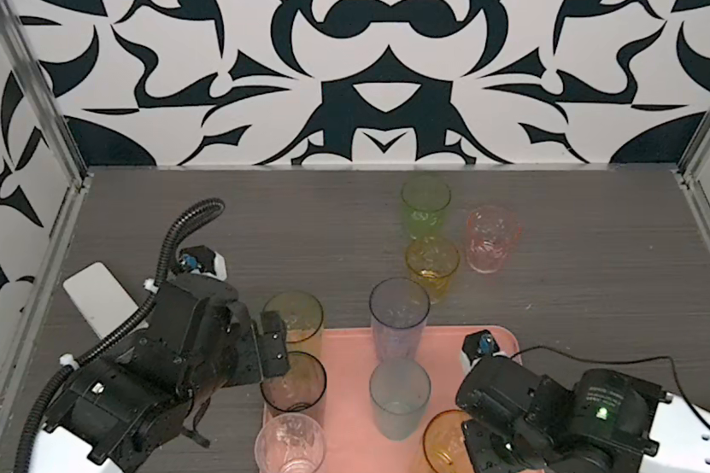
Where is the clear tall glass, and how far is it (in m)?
(290, 446), 0.828 m
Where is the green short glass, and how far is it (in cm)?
(426, 197), 107.7 cm
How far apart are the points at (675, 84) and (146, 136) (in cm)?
97.3
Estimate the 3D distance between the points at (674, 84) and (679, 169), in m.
0.20
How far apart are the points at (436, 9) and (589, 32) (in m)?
0.26
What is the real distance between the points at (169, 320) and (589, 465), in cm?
35.6
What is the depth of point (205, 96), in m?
1.16
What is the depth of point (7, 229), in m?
1.02
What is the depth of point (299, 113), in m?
1.19
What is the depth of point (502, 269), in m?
1.10
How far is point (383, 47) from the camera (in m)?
1.10
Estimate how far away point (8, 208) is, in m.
1.08
